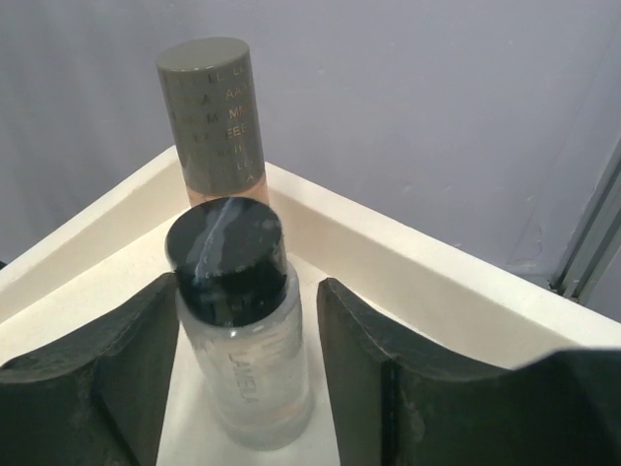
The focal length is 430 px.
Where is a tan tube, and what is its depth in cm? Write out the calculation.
Location: (213, 121)
Endpoints: (171, 129), (258, 117)
Size in pixels = √((258 - 171)² + (129 - 117)²) = 88 px
Physical size ≈ 2.9 cm
Depth = focal length · physical size / size in pixels = 430 · 2.9 / 88 = 14.2 cm
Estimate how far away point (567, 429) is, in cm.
3.7
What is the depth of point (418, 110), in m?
0.404
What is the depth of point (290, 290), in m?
0.116
